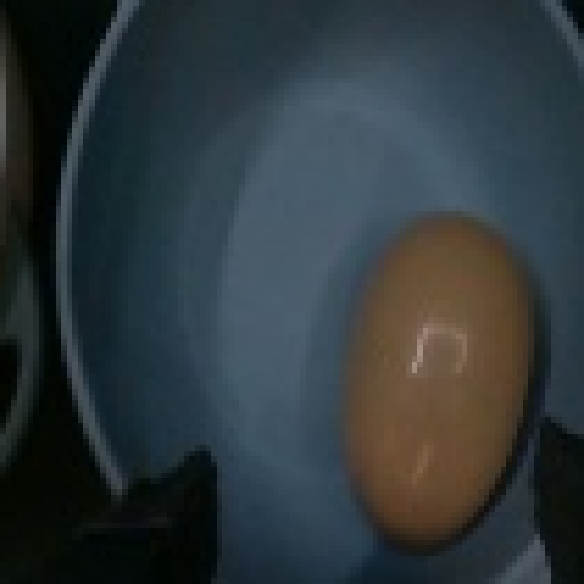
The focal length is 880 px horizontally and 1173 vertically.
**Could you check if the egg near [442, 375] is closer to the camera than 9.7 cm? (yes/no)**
No.

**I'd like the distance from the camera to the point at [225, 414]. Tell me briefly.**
Around 22.3 cm.

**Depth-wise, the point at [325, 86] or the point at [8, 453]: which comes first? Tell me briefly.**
Going with the point at [8, 453].

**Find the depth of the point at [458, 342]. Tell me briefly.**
19.6 cm or so.

